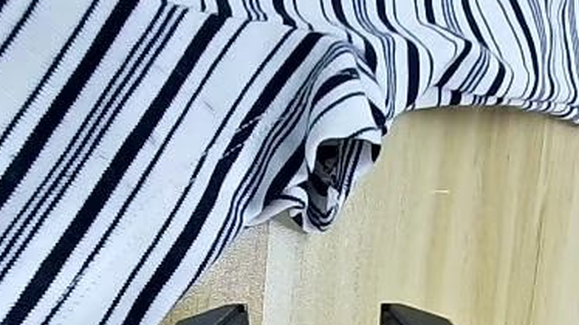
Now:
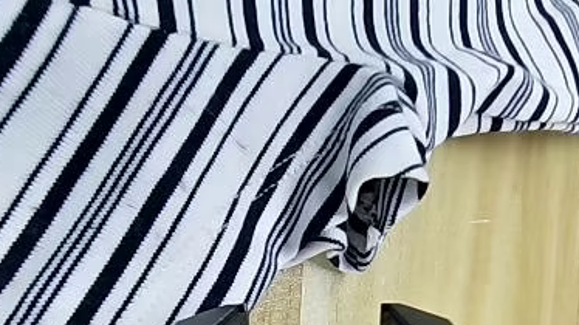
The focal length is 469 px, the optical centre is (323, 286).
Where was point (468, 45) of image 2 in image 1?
[431, 21]
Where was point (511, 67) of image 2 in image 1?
[469, 42]
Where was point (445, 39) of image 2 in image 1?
[409, 14]
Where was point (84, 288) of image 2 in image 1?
[59, 231]
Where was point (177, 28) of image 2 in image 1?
out of view
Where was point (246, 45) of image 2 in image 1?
[215, 10]
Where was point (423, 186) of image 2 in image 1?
[375, 148]
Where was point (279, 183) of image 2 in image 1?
[245, 143]
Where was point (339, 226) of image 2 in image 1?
[300, 185]
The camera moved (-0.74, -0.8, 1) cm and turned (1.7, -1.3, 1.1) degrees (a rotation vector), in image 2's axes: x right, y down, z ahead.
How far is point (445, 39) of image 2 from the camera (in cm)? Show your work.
In image 1: (409, 14)
Lens distortion: small
With the camera's turn undone = (409, 14) rotated by (-1.7, 1.3, -1.1) degrees = (413, 30)
Disparity in x = 413 - 445 = -32 px
Pixels from centre = 413 - 323 = 90 px
Depth = (focal length · move right - pixels from centre · move ahead) / disparity = (469 · (-0.74) - 90 · 1) / (-32) = (-347.06 - 90) / (-32) = -437.06 / (-32) = 13.7 cm
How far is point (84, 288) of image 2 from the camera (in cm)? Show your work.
In image 1: (59, 231)
Lens distortion: small
With the camera's turn undone = (59, 231) rotated by (-1.7, 1.3, -1.1) degrees = (73, 251)
Disparity in y = 251 - 288 = -37 px
Pixels from centre = 251 - 286 = -35 px
Depth = (focal length · move down - pixels from centre · move ahead) / disparity = (469 · (-0.8) - (-35) · 1) / (-37) = (-375.2 - (-35)) / (-37) = -340.2 / (-37) = 9.2 cm
